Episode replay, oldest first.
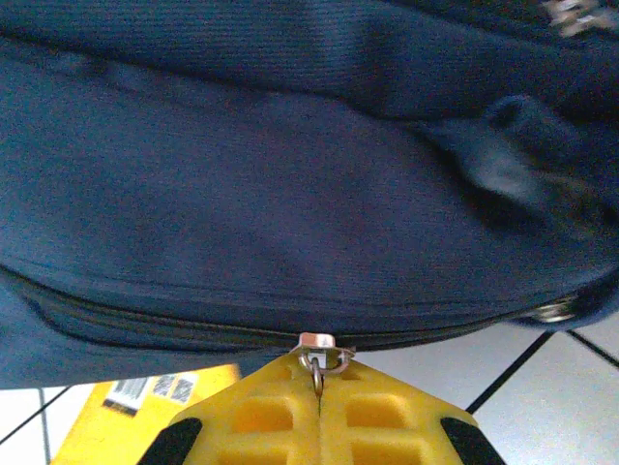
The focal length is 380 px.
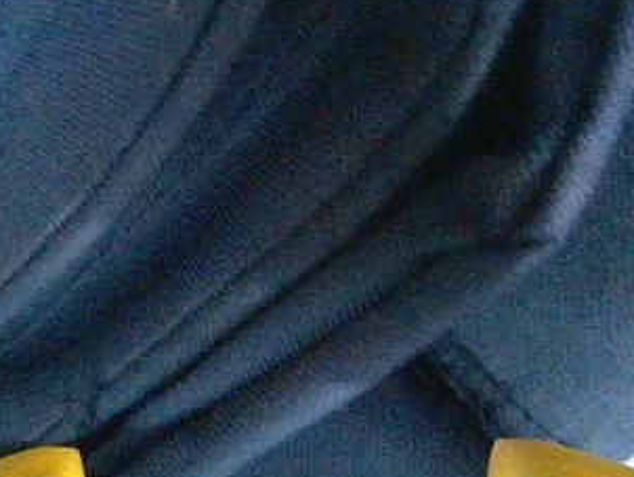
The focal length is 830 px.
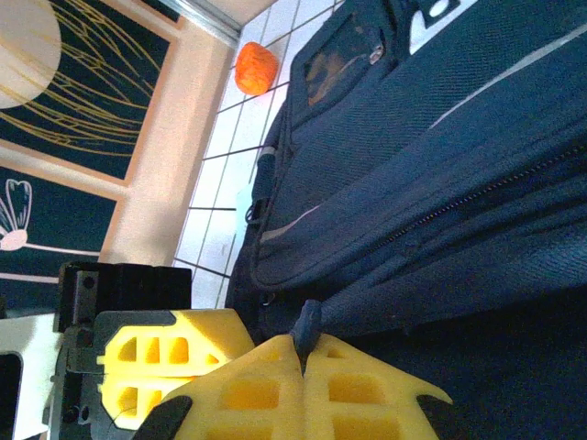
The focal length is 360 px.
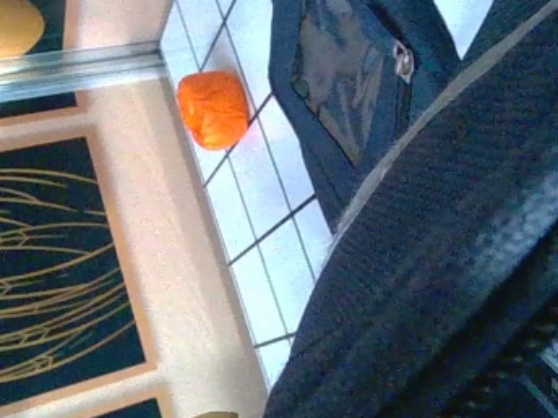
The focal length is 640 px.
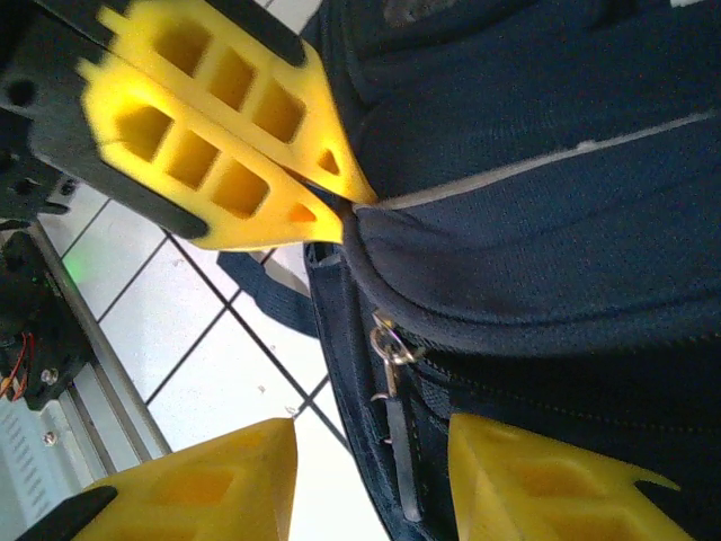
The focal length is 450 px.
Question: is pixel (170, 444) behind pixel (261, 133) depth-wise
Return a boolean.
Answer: true

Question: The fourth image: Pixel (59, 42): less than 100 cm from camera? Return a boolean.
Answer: true

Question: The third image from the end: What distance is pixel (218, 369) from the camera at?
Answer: approx. 7.4 cm

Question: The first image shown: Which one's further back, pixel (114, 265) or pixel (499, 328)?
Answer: pixel (499, 328)

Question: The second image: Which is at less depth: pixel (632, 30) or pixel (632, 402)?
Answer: pixel (632, 30)

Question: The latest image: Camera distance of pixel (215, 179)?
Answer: approx. 9.7 cm

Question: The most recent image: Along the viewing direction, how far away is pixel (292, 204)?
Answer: approx. 10.2 cm

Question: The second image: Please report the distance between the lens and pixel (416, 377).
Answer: approx. 14.3 cm

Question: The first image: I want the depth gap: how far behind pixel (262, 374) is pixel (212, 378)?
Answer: approx. 15.9 cm

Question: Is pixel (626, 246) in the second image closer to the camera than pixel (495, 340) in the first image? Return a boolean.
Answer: true

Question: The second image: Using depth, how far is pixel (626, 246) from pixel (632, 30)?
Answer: approx. 3.0 cm

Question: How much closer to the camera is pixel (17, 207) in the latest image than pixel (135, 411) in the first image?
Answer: 12.9 cm

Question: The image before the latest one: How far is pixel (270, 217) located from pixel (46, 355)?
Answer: approx. 33.5 cm

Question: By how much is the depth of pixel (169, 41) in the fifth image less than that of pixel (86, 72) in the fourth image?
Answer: 75.3 cm

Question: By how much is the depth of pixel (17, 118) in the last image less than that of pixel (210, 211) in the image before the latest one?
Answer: 70.3 cm

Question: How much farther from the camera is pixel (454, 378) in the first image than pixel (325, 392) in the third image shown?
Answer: 13.8 cm

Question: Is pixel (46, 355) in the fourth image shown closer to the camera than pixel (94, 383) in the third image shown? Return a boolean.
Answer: false

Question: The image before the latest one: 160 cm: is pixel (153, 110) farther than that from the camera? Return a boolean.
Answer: false

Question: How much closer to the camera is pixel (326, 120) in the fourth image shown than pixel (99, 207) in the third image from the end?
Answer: 33.2 cm

